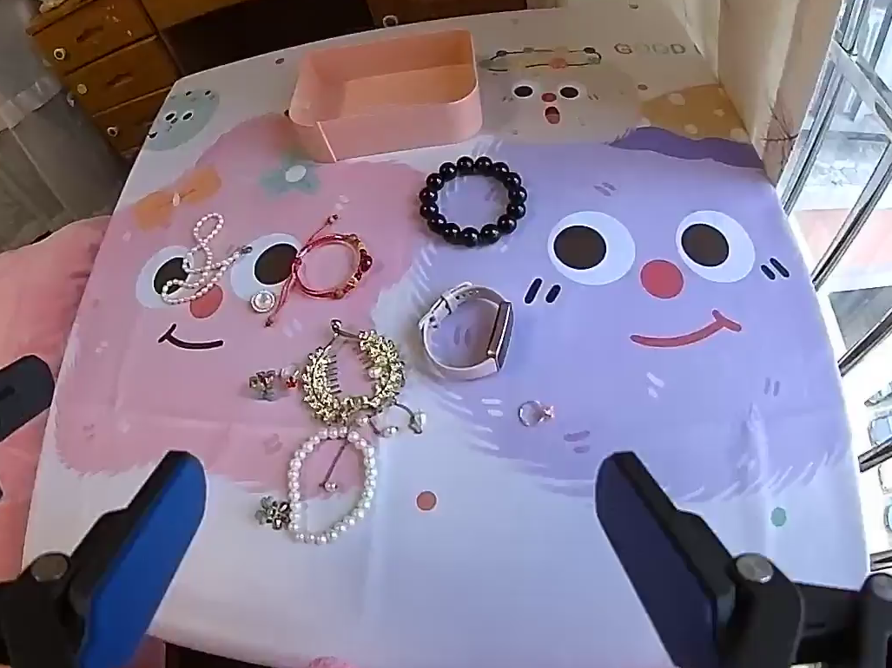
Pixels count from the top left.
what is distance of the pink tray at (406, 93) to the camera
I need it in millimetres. 512 millimetres
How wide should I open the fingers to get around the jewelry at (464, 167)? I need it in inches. 3 inches
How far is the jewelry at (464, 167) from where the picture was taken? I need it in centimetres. 43 centimetres
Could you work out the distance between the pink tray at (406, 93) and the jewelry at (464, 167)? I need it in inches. 5 inches
